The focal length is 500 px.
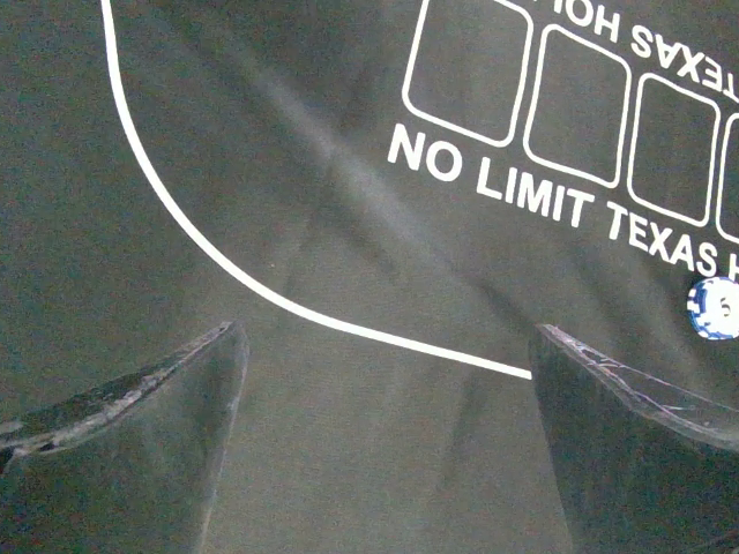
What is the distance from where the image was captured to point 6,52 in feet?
0.726

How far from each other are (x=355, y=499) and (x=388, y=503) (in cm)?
1.7

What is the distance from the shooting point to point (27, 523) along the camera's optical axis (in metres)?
0.064

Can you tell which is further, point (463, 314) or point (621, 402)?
point (463, 314)

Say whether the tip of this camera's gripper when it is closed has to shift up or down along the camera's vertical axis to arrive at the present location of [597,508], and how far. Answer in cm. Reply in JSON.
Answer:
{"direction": "down", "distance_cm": 2.9}

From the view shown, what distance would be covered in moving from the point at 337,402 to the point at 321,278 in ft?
0.200

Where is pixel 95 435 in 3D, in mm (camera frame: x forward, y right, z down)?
(77, -42, 24)

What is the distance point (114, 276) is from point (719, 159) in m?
0.385

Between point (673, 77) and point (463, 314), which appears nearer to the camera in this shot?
point (463, 314)

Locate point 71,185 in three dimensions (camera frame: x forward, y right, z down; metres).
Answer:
(0.222, -0.130, -0.040)

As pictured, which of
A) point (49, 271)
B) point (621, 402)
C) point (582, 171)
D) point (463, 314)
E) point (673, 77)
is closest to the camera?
point (621, 402)

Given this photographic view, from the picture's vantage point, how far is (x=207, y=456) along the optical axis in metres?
0.122

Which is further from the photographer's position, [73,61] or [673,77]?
[673,77]

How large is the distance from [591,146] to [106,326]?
0.940 feet

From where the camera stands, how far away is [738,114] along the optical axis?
34.7 cm

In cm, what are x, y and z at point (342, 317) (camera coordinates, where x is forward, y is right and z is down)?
(24.8, -1.3, 2.0)

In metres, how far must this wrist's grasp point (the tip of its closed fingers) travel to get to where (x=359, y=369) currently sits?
0.102

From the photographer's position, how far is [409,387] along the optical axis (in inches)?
9.96

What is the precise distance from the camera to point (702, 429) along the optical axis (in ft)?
0.228

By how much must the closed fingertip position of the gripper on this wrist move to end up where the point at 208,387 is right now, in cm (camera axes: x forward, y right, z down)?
(-2.6, -4.3, 0.9)

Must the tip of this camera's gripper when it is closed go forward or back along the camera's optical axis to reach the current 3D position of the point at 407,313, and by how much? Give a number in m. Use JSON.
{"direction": "forward", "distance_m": 0.108}

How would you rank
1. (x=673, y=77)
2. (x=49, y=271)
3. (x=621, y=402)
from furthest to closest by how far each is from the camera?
(x=673, y=77)
(x=49, y=271)
(x=621, y=402)

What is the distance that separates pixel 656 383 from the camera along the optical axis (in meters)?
0.094

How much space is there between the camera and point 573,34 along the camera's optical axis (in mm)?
312

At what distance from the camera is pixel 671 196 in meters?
0.319

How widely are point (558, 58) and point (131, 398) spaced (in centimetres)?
31.2

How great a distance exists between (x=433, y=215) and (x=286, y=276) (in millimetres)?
86
